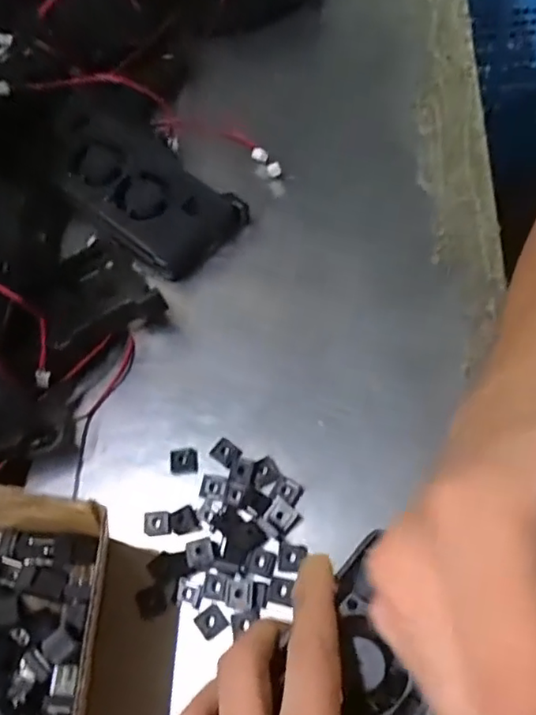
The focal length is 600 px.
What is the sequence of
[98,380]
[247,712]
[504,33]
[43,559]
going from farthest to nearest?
[504,33]
[98,380]
[43,559]
[247,712]

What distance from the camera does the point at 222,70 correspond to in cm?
46.5

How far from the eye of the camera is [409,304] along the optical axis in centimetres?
36.0

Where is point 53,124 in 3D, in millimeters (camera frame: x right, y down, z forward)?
(-143, -152, 414)

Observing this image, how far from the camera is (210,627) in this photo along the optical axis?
0.272m

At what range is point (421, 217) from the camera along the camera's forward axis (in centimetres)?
37.9

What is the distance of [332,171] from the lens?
411 millimetres

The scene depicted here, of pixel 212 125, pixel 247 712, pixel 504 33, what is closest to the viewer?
pixel 247 712

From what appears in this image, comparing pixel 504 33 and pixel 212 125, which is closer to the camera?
pixel 212 125

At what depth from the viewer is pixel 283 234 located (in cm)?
39.2

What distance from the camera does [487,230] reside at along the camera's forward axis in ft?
1.190

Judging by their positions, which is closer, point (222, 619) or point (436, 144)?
point (222, 619)

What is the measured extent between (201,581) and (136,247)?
206mm

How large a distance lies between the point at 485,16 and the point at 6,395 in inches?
40.61

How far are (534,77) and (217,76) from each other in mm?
799

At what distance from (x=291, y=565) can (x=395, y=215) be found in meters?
0.225

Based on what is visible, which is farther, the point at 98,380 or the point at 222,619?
the point at 98,380

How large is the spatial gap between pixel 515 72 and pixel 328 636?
1085 mm

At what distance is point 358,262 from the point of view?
0.373m

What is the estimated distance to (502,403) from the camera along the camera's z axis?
190mm

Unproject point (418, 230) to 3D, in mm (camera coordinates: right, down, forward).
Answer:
(92, -76, 376)

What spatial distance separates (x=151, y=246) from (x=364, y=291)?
0.133 metres

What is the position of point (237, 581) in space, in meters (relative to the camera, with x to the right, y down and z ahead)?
(-0.015, 0.108, 0.276)
